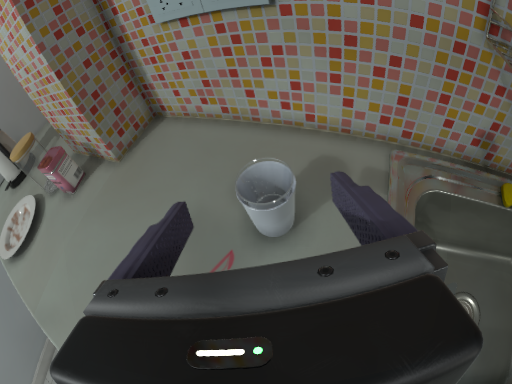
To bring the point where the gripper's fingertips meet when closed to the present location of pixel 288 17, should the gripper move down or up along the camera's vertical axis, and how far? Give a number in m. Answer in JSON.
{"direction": "up", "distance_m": 0.282}

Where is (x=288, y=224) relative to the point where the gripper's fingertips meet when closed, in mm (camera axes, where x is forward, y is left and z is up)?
(175, -46, -41)

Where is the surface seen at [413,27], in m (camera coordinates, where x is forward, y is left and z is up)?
(0.252, -0.228, 0.238)

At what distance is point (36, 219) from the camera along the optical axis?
1.753ft

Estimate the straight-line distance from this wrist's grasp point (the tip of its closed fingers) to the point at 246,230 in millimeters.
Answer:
222

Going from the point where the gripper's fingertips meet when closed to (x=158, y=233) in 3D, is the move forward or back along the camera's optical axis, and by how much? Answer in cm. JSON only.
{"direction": "back", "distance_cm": 4.6}

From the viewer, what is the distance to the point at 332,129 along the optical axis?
486 millimetres

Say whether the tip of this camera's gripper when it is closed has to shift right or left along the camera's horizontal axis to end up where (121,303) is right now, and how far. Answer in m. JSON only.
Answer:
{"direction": "left", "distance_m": 0.046}

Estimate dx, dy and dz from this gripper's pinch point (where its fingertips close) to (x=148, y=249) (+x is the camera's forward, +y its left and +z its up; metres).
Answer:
(-0.063, 0.060, -0.024)

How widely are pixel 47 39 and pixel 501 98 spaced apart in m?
0.84

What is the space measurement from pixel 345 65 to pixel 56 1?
0.58 m

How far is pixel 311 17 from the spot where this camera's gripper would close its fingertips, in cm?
31.2

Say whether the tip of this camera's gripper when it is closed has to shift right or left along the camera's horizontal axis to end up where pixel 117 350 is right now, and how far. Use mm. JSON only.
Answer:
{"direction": "left", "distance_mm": 38}

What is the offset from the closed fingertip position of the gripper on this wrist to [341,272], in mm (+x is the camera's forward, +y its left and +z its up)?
(-122, -21, -15)

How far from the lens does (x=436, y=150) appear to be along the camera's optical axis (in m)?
0.41

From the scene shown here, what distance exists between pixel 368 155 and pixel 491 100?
10.53 inches

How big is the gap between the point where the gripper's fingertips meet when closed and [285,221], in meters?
0.17

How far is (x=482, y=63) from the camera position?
9.05 inches

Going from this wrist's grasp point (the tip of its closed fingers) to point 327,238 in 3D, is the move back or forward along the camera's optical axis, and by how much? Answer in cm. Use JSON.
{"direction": "forward", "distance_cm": 18.0}

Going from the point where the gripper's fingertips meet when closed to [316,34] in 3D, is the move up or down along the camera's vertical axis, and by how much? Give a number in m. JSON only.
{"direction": "up", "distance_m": 0.257}
